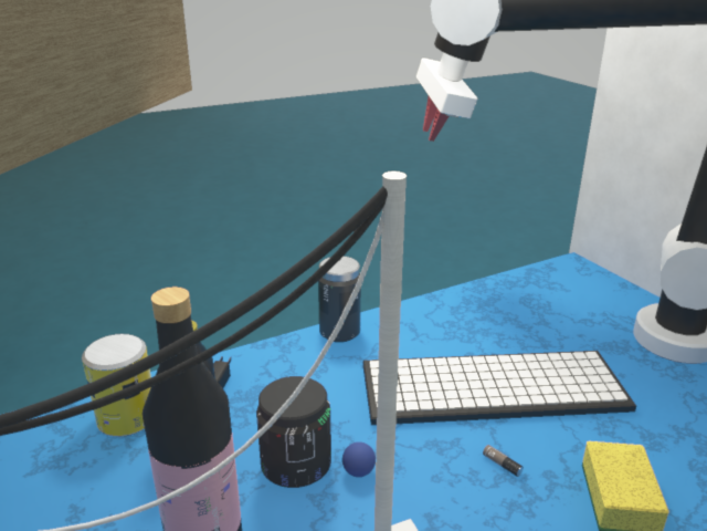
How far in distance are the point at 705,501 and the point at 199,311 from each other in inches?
77.24

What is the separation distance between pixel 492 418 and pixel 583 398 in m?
0.130

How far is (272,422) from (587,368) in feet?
1.942

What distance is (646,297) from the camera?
1.152 metres

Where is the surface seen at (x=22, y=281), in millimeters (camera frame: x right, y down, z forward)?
(-1310, 64, 2640)

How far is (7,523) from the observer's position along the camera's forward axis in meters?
0.715

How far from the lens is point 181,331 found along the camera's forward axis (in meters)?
0.549

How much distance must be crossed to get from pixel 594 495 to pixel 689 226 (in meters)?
0.427

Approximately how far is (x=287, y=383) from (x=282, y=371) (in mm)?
197

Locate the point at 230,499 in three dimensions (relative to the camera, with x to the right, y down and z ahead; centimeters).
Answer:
(-11.8, 22.3, 63.0)

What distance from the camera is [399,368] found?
0.934 metres

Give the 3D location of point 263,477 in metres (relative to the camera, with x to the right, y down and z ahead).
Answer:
(-0.106, 0.248, 0.773)

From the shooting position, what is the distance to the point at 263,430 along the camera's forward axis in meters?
0.495

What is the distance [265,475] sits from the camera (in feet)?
2.501

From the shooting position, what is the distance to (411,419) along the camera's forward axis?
2.789 ft

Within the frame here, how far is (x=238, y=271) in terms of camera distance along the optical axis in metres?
2.720

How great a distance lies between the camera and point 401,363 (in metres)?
0.946
